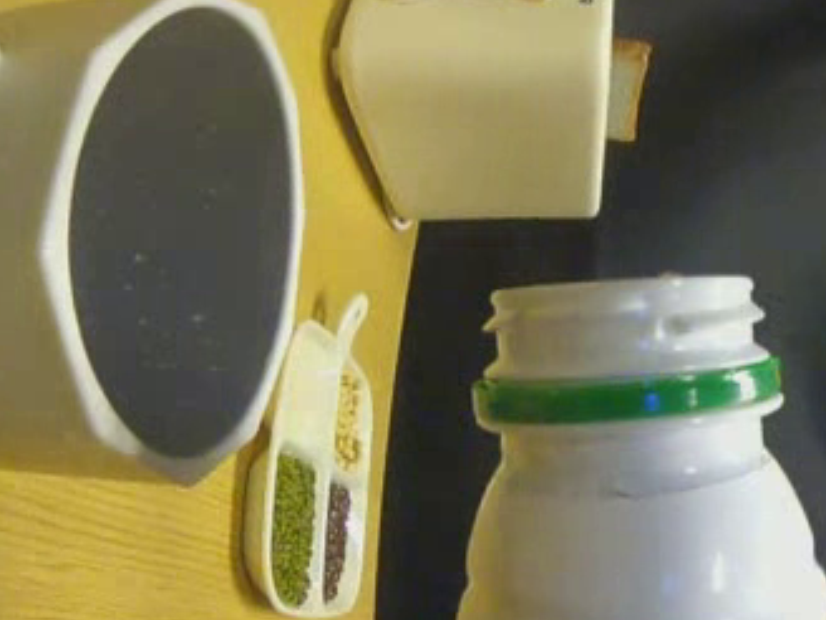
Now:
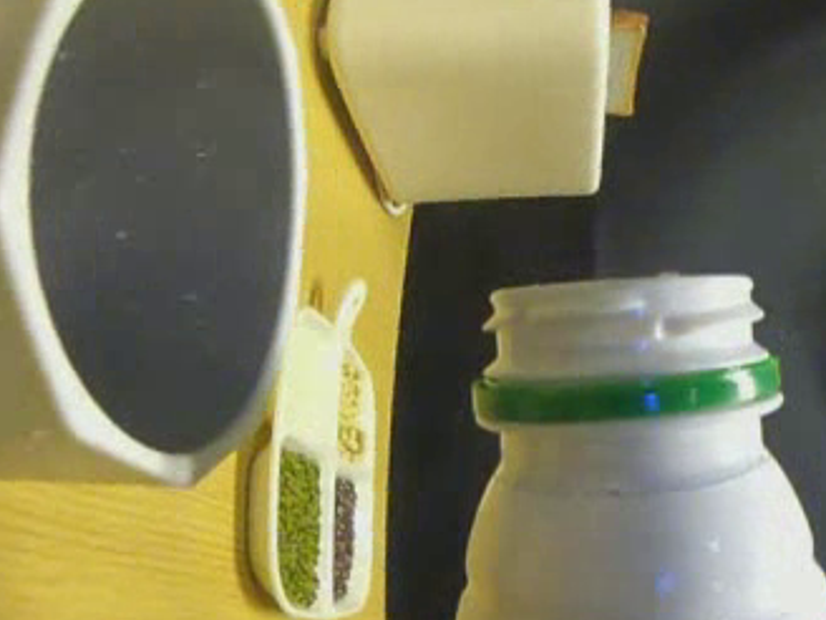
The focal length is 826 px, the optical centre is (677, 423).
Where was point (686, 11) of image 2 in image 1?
[690, 40]
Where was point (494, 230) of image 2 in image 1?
[498, 237]
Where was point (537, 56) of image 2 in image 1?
[540, 84]
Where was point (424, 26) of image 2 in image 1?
[432, 51]
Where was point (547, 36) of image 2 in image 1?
[551, 64]
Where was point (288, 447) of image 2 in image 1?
[285, 452]
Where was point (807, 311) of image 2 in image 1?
[801, 339]
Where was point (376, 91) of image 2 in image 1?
[384, 113]
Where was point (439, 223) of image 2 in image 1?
[443, 238]
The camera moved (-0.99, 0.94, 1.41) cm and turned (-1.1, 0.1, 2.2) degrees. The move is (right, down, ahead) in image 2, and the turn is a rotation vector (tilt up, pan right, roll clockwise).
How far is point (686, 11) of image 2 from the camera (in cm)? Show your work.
In image 1: (690, 40)
Lens distortion: too large to triangulate
Estimated depth ≈ 89.0 cm
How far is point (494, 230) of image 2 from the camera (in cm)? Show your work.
In image 1: (498, 237)
Lens distortion: too large to triangulate
Estimated depth ≈ 79.2 cm
